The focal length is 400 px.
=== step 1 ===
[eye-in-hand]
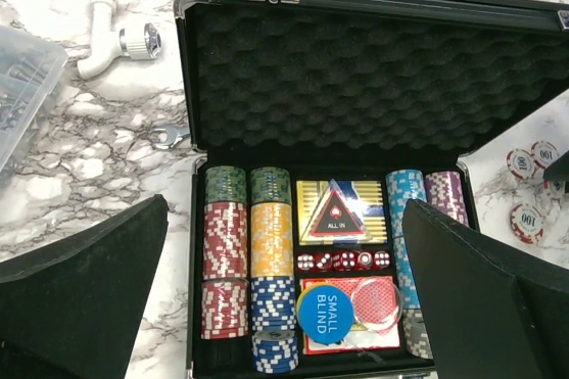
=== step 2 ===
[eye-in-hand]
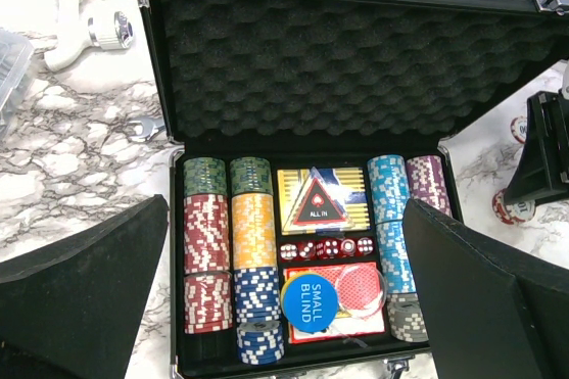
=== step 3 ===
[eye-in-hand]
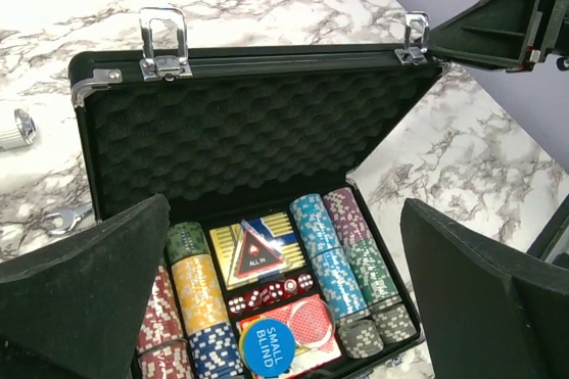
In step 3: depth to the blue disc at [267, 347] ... 0.37 meters
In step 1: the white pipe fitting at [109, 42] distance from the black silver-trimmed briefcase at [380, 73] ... 0.30 meters
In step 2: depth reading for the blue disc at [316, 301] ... 0.36 meters
